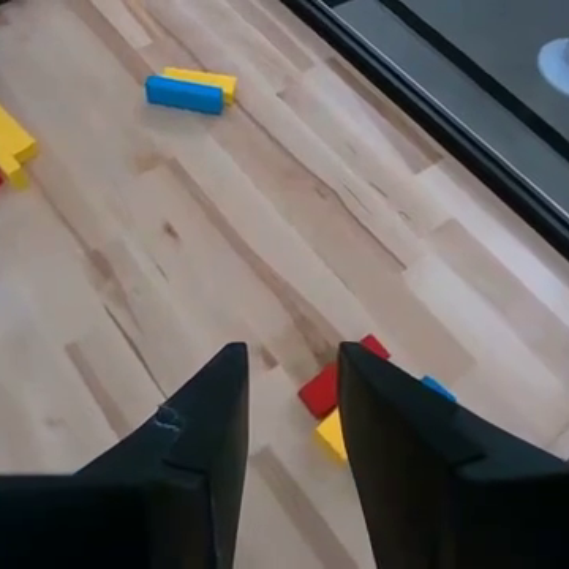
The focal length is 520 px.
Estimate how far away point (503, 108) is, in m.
1.72
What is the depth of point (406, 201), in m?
0.49
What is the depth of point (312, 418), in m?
0.39
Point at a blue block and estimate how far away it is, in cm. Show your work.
Pixel: (188, 95)
Endpoints: (146, 88), (222, 102)
Apparent size = √((222 - 146)² + (102 - 88)²) = 77 px
Actual size ≈ 7.7 cm
Distance from the camera = focal length × actual size / apparent size = 520 × 7.7 / 77 = 52.0 cm
